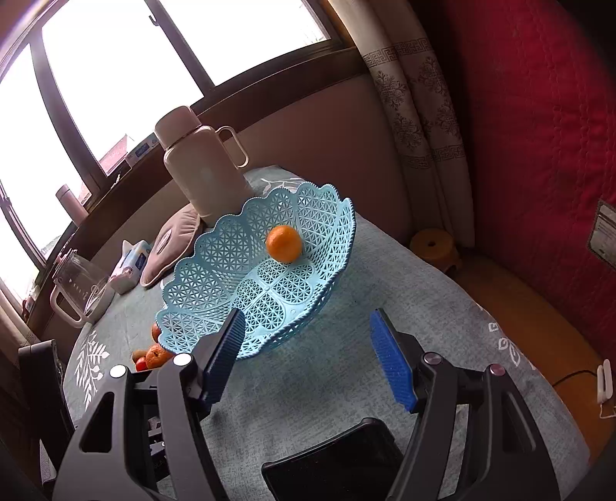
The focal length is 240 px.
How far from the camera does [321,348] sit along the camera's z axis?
0.539 ft

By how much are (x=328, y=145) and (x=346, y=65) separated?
314 mm

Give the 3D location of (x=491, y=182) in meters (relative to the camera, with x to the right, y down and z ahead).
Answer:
(0.695, -0.263, 0.652)

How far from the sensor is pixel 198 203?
42.8cm

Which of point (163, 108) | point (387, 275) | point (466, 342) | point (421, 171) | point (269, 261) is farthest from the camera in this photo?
point (421, 171)

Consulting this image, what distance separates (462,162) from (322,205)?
0.762 metres

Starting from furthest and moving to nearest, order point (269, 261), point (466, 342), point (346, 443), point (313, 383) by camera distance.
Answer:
point (269, 261) > point (313, 383) > point (466, 342) > point (346, 443)

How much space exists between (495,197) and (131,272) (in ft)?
3.858

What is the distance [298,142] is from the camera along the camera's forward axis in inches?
27.70

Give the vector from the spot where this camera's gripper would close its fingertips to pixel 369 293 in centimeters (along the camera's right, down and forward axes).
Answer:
(4.9, -0.5, 5.0)

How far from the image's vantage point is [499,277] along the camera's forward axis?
0.751 metres

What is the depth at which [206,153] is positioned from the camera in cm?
37.8

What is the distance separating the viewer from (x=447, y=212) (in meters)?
0.847

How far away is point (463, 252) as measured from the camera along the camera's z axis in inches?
36.74

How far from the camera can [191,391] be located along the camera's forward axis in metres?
0.063

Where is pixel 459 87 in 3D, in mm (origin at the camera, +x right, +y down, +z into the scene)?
(540, -580, 539)

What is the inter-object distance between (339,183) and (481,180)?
0.569 m

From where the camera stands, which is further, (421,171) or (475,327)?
(421,171)

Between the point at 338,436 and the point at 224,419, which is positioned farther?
the point at 224,419

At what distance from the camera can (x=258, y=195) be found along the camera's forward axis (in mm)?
455

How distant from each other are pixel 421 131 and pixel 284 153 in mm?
477

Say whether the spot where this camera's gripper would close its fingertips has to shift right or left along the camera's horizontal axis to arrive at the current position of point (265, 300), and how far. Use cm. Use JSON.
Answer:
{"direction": "left", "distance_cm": 4.1}

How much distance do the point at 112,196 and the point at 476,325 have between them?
0.864 meters

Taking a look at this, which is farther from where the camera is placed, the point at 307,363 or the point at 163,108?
the point at 163,108

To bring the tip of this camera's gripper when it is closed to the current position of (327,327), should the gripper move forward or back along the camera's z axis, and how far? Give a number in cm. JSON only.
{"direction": "forward", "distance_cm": 4.7}

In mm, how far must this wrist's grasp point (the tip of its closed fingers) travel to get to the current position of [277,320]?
87

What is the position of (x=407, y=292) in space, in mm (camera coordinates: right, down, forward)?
(76, 29, 162)
